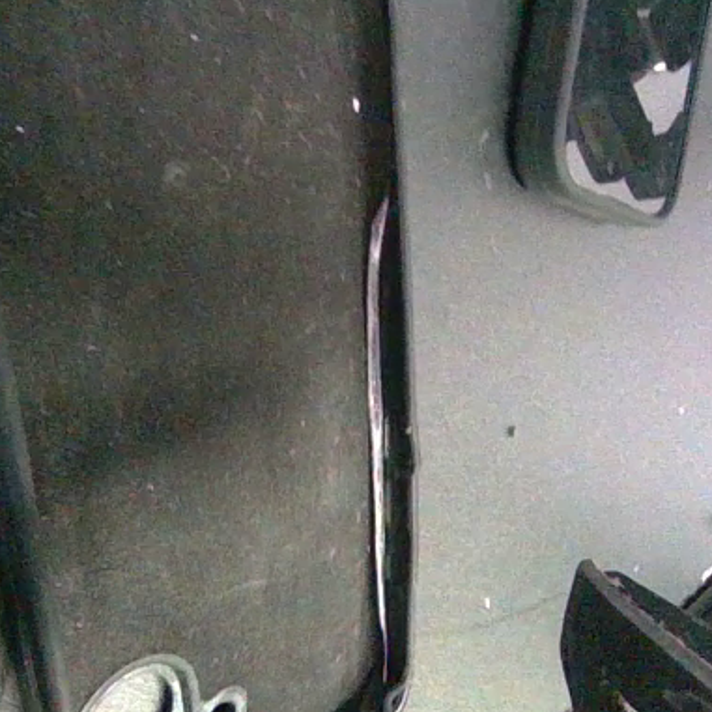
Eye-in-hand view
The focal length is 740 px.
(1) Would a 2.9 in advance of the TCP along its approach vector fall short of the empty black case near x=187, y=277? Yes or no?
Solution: No
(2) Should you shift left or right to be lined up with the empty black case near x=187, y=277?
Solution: The answer is left.
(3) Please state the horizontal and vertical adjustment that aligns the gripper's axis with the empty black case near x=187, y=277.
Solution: The gripper should go 0.6 in left and 1.3 in up.
